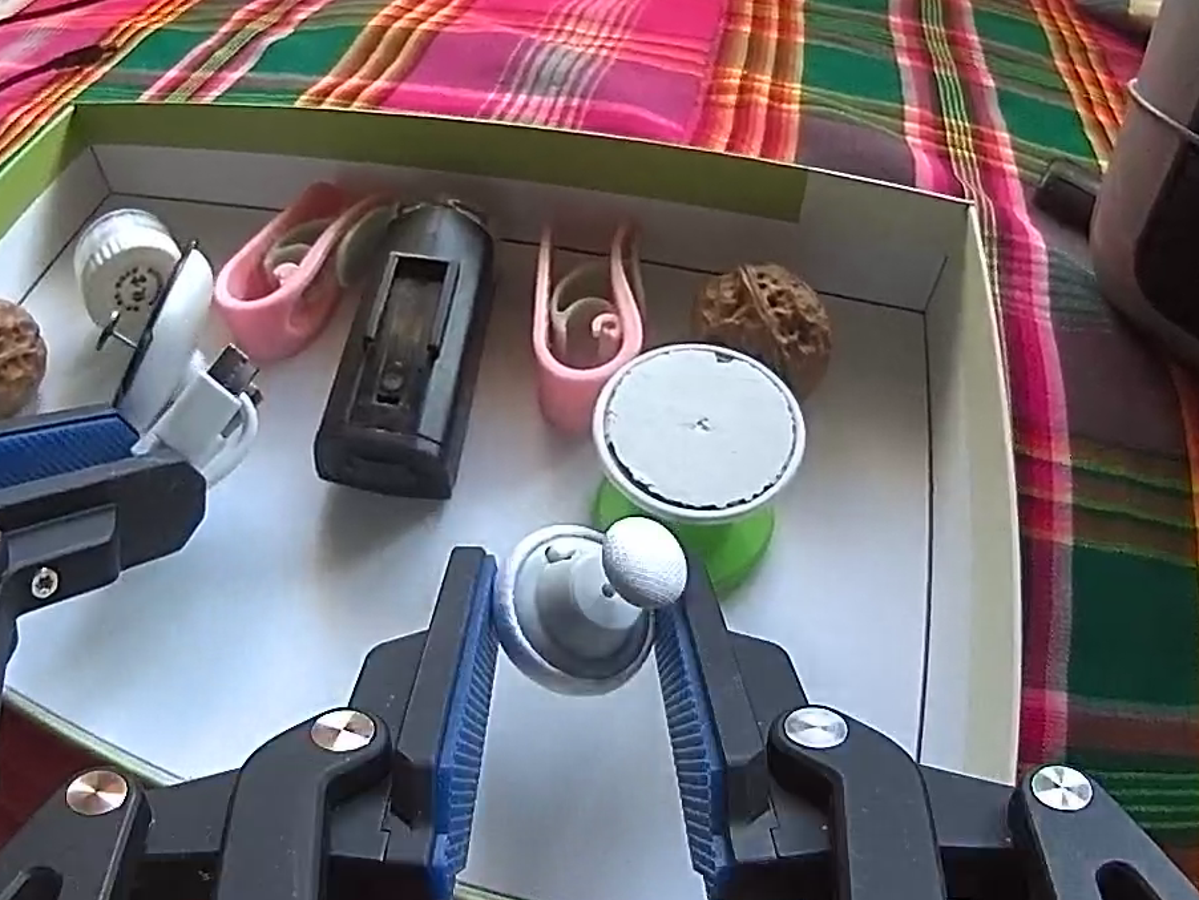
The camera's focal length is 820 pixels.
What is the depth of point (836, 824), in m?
0.06
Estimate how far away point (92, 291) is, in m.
0.17
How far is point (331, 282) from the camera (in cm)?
18.1
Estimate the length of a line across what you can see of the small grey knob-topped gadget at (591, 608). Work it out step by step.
Actual span ≈ 2.4 cm
Edge pixels: (591, 529), (591, 693)
Span in pixels = 693 - 529 = 164 px
